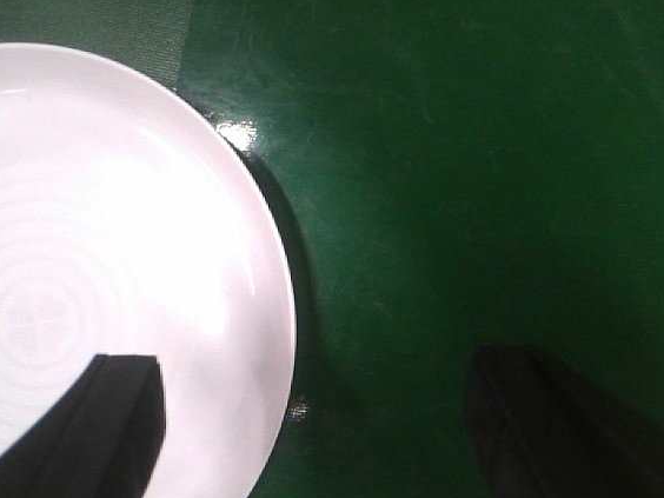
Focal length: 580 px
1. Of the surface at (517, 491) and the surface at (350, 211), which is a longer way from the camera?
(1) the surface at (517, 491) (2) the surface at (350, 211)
2
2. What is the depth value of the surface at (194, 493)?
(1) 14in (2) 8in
2
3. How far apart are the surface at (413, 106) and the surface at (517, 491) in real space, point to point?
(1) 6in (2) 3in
1
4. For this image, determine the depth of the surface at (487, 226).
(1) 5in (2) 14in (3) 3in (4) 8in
4
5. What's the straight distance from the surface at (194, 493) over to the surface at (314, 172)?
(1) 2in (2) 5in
2
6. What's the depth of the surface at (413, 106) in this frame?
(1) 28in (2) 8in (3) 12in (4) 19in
2
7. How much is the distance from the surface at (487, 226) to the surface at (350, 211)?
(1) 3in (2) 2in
2
